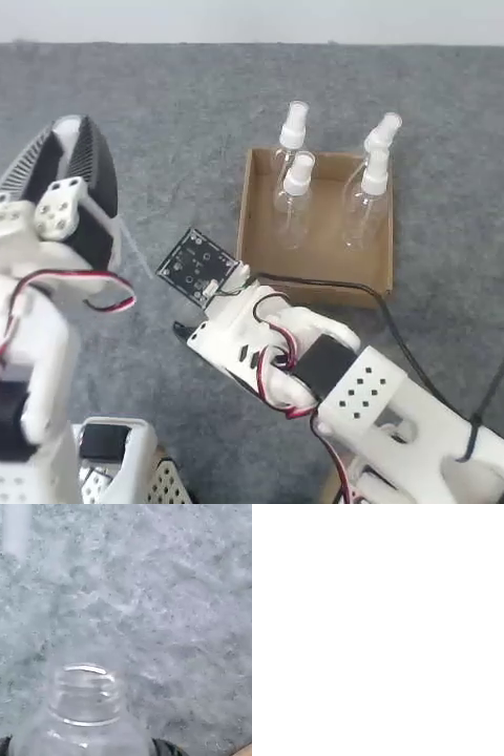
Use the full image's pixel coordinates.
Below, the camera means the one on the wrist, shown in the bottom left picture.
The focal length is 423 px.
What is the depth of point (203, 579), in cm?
26.4
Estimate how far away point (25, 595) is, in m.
0.249
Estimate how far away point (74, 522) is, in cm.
27.0
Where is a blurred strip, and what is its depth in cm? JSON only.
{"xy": [18, 507], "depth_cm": 27.0}
